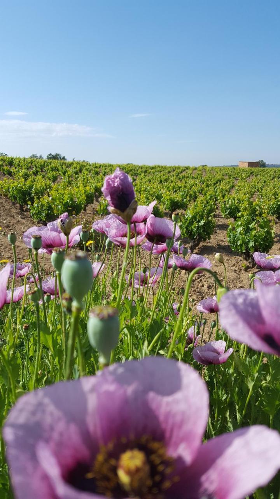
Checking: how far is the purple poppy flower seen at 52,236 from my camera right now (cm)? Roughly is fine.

62 cm

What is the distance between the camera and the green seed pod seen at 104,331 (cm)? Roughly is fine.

29 cm

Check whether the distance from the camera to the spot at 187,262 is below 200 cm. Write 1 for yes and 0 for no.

1

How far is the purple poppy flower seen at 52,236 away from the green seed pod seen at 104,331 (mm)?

352 mm

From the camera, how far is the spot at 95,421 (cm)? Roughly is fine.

24 cm

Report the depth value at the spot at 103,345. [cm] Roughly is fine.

30 cm

